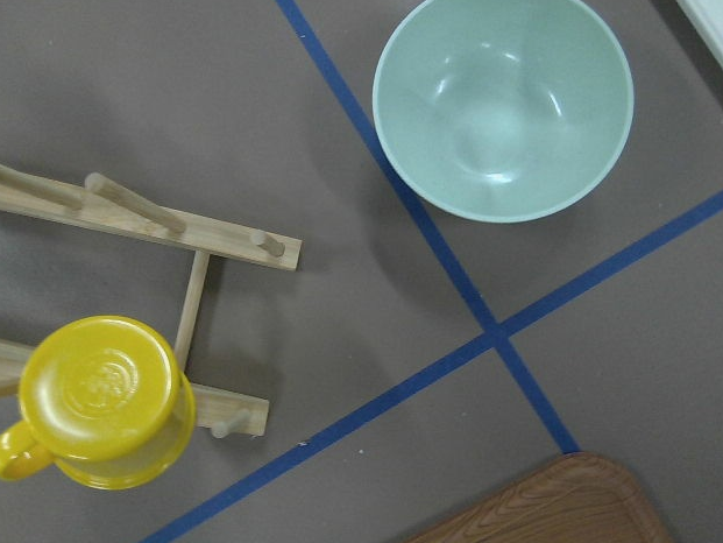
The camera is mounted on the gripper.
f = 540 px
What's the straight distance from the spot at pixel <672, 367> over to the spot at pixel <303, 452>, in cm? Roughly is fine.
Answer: Somewhere around 22 centimeters.
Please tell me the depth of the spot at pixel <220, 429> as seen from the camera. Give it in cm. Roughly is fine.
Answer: It's roughly 31 centimeters from the lens.
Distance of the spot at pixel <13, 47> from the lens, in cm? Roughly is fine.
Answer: That's 36 centimeters.
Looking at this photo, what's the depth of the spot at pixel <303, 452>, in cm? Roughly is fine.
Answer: Depth: 32 centimeters.
